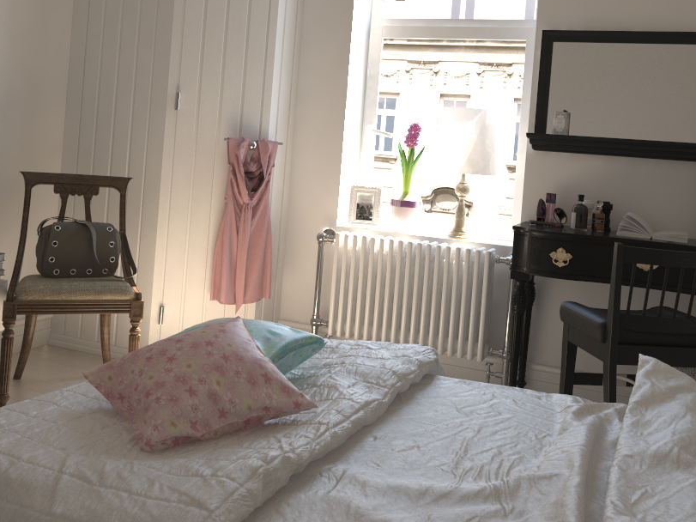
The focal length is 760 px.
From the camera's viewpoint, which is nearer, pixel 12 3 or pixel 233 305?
pixel 12 3

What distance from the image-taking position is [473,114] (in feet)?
11.9

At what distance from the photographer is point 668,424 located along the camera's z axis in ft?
5.50

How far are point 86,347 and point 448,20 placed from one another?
2.50m

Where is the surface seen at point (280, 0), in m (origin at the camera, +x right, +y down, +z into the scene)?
(-0.34, -1.31, 3.68)

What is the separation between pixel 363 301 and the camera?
3.84 m

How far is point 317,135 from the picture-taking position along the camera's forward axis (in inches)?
157

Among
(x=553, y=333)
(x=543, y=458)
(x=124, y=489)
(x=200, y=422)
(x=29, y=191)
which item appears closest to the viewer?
(x=124, y=489)

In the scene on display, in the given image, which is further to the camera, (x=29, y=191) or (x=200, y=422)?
(x=29, y=191)

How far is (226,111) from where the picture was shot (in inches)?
144

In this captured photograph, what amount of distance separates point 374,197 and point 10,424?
2.66 meters

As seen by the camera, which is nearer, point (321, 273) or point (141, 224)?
point (141, 224)

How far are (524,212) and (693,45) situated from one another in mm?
1058

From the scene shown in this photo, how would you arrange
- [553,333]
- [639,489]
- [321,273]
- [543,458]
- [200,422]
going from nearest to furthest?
[639,489] → [200,422] → [543,458] → [553,333] → [321,273]

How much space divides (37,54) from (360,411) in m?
2.72

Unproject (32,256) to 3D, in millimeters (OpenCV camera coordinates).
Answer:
(-1544, -26, 3745)

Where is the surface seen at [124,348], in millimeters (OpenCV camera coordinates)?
(-1080, 415, 3765)

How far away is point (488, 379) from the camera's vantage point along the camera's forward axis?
3.67m

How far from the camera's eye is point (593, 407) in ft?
6.29

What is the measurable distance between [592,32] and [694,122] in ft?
1.98

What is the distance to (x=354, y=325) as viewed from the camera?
153 inches

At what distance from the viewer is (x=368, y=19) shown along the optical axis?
159 inches

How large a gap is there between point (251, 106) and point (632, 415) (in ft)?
8.23
